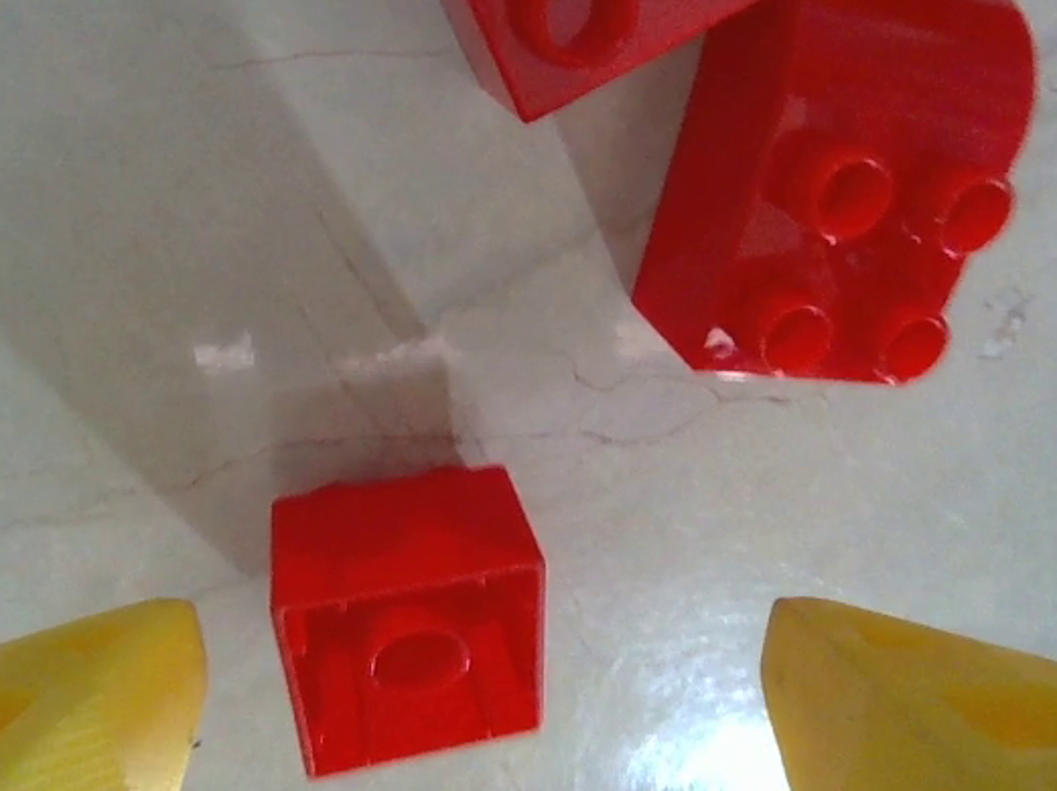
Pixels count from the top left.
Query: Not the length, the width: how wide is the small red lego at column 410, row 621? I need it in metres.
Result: 0.031
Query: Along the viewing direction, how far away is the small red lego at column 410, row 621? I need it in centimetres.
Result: 9.4
